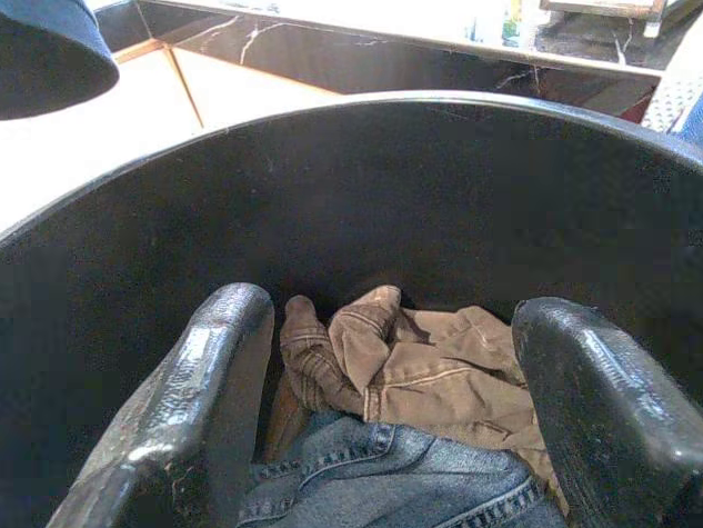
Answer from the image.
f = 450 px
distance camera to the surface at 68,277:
0.230 m
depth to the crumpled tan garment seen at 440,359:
0.276 m
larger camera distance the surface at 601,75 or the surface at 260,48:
the surface at 260,48
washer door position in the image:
not visible
